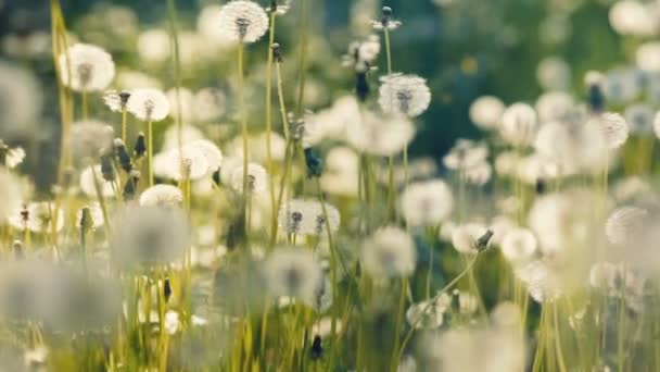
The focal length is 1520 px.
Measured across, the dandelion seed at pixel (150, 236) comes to 5 cm.
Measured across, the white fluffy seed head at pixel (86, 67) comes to 4 cm.
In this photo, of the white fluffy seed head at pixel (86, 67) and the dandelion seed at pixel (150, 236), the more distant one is the white fluffy seed head.
